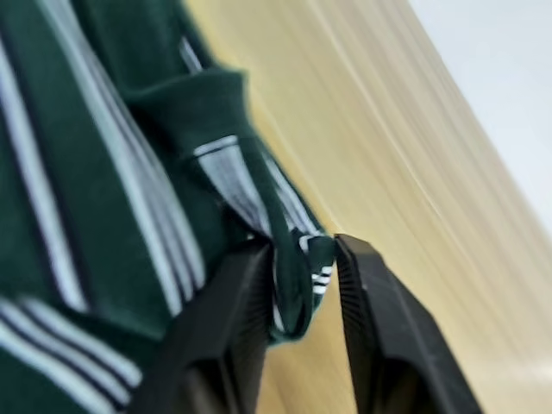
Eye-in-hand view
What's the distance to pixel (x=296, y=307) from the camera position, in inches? ~3.4in
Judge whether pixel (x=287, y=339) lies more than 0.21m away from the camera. no
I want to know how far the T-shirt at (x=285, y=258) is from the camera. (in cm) ~8.6cm
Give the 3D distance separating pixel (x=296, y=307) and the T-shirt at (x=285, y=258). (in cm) ~1.7cm
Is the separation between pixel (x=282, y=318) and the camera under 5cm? no
